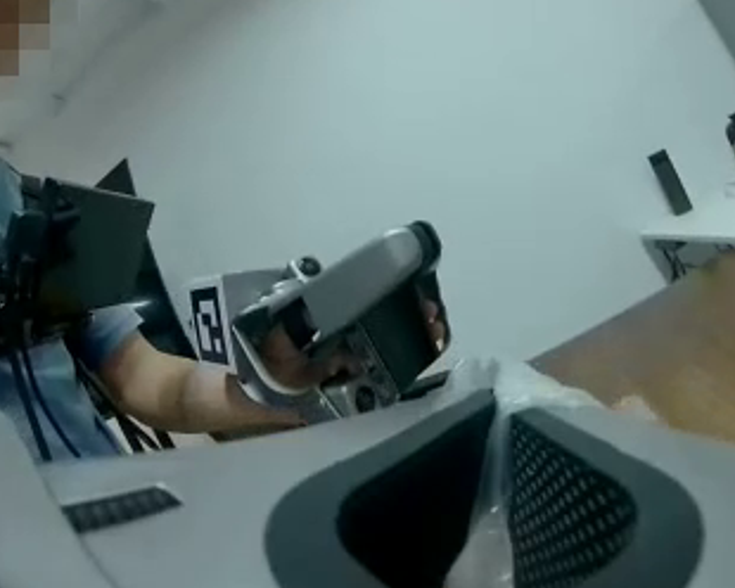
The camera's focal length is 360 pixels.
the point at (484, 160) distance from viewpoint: 105.6 centimetres
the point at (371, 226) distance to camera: 123.8 centimetres
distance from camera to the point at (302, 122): 126.6 centimetres
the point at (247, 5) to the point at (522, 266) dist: 156.7 centimetres
